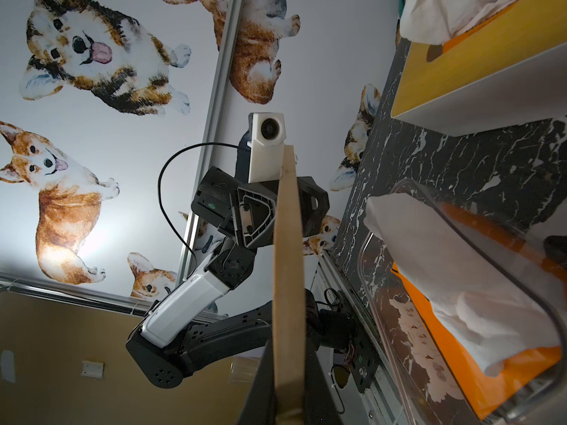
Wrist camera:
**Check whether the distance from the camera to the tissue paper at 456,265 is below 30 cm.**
Yes.

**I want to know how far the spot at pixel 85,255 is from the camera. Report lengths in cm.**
72.4 cm.

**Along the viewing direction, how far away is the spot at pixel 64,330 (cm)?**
88.3 cm.

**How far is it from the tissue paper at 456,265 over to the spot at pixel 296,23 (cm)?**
68.6 cm.

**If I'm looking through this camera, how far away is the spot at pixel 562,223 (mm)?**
188 mm.

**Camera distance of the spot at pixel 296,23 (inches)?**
24.8 in.

